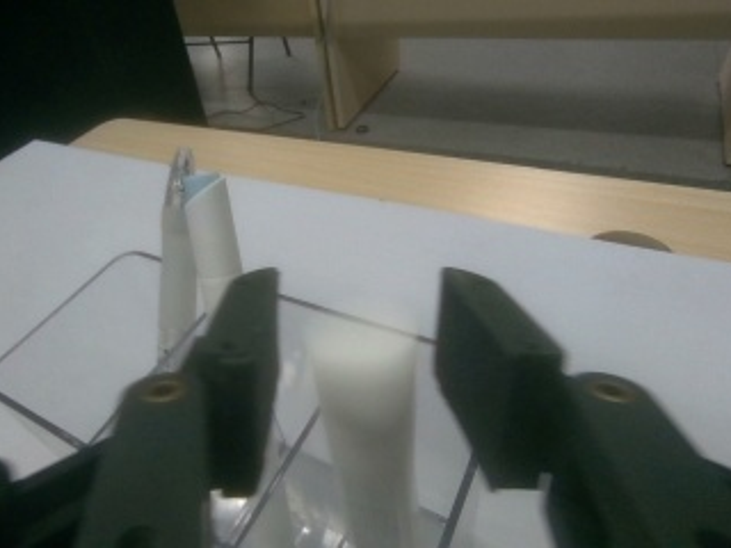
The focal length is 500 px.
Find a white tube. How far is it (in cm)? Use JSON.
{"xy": [206, 188], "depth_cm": 13.5}
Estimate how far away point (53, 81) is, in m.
1.02
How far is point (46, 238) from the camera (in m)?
0.38
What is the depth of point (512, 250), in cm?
28.8
